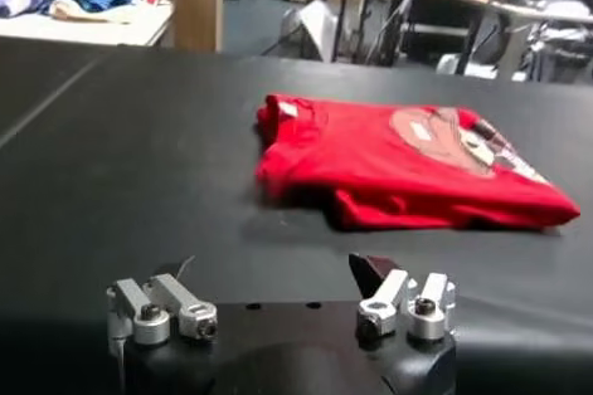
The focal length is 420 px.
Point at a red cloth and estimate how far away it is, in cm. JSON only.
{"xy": [418, 166], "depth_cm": 37.0}
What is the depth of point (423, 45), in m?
3.871
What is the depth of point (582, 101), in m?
0.686
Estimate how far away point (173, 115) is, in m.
0.497
